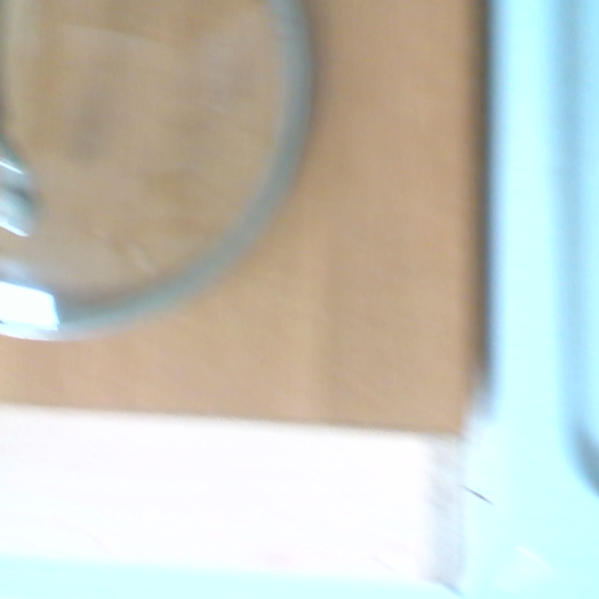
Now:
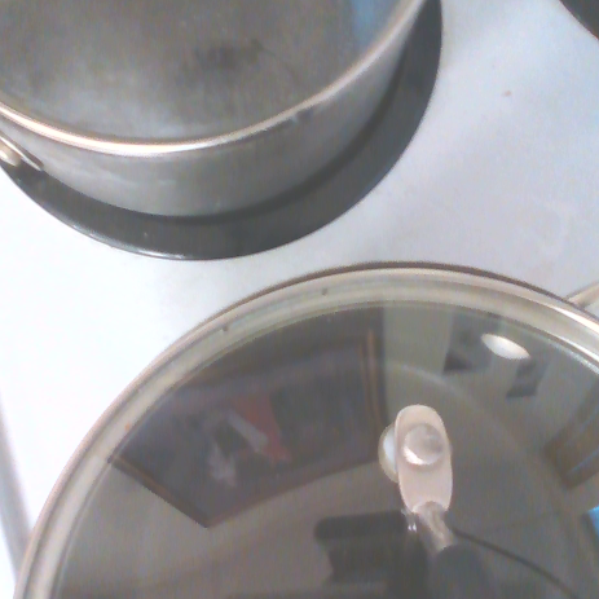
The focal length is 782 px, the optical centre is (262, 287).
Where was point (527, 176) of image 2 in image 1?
out of view
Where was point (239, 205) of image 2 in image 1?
out of view
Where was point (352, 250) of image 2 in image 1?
out of view
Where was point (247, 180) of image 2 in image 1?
out of view
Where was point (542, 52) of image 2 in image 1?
out of view
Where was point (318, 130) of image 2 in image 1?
out of view
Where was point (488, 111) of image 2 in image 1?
out of view
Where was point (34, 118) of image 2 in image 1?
out of view
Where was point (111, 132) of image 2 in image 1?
out of view
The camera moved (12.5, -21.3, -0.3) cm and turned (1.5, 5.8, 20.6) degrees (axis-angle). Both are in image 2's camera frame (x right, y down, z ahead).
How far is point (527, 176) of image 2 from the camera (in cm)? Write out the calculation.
Match in image 1: out of view, so can't triangulate
Estimated depth ~ 30.0 cm
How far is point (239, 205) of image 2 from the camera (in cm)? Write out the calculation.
Match in image 1: out of view, so can't triangulate
Estimated depth ~ 26.7 cm
